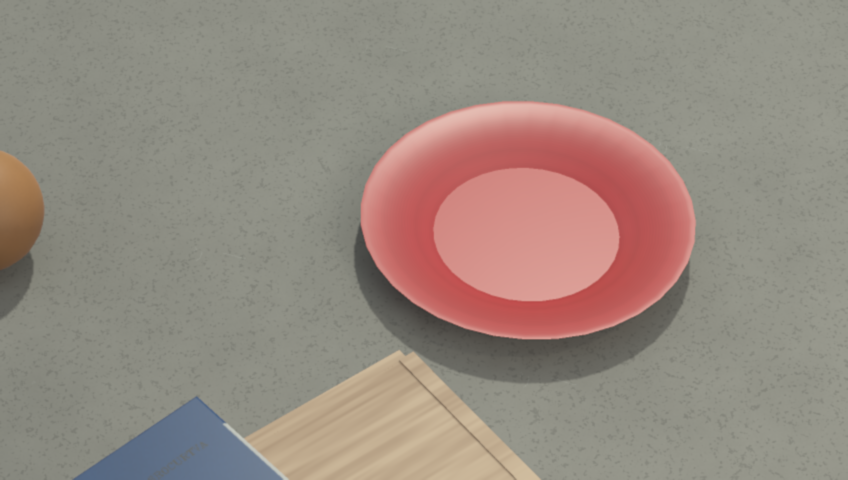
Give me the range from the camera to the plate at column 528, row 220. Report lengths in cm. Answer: 89.7 cm.
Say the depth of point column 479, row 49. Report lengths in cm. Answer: 98.9 cm.
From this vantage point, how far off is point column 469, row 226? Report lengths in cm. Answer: 89.4 cm.
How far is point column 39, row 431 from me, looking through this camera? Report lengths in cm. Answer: 81.1 cm.
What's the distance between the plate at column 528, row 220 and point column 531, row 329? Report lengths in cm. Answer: 7.9 cm.
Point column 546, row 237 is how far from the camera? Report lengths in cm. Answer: 89.0 cm.
